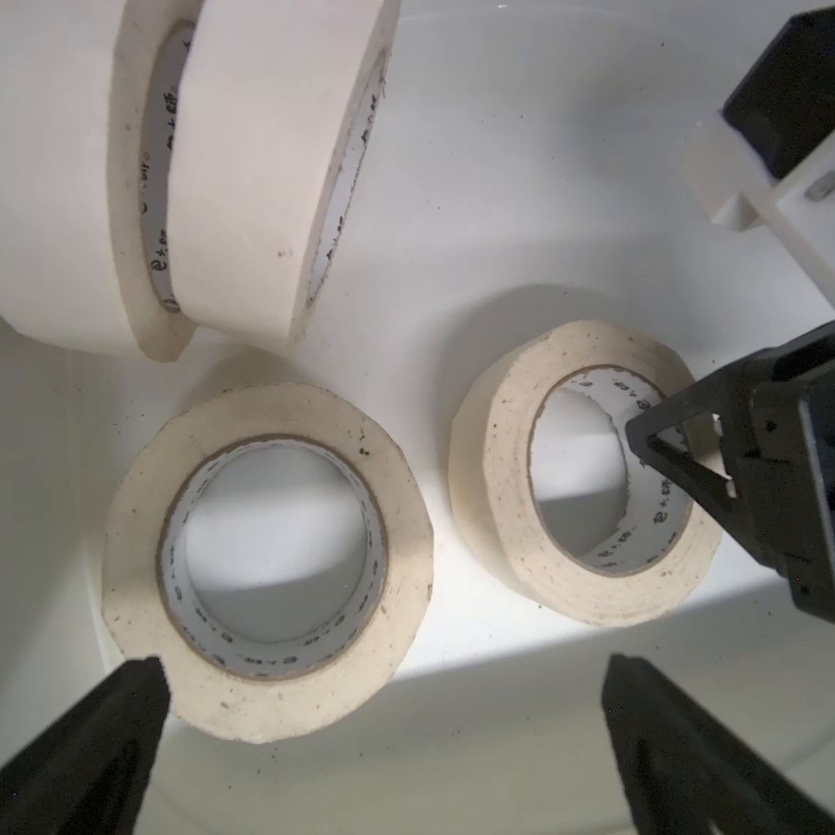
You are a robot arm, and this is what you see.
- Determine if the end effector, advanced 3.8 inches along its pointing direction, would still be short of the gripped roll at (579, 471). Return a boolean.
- True
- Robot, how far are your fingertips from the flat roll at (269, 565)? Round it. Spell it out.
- Five inches.
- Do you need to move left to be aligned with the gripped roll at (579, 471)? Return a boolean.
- False
